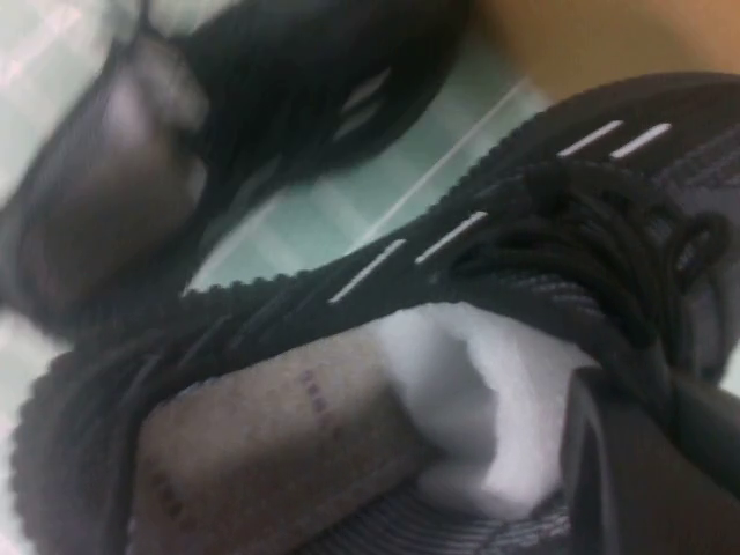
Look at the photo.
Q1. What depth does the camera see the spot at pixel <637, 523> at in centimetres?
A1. Roughly 7.4 cm.

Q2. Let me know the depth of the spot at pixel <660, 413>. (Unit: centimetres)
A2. It's 9.9 cm away.

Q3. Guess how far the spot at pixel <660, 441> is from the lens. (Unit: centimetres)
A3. Maybe 9.1 cm.

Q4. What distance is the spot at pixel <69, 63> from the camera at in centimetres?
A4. 44.3 cm from the camera.

